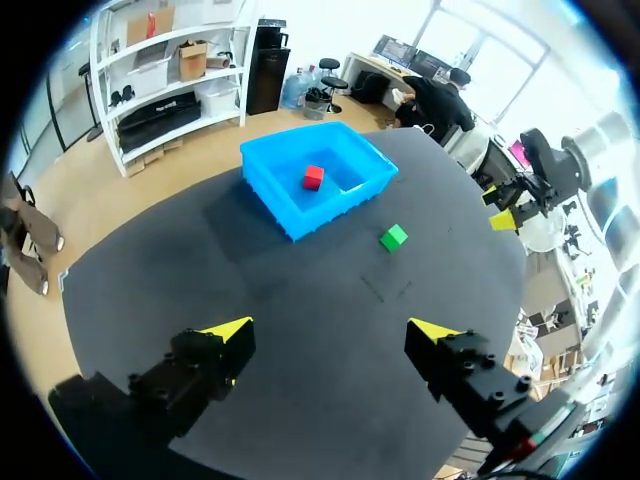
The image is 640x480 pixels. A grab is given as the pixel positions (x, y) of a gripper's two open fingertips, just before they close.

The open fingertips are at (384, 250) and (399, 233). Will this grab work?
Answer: Yes

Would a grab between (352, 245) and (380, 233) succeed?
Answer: No

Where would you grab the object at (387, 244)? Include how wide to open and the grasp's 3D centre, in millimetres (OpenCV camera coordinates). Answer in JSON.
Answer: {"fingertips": [[379, 229], [401, 254]], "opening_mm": 57, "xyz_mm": [104, -5, 347]}

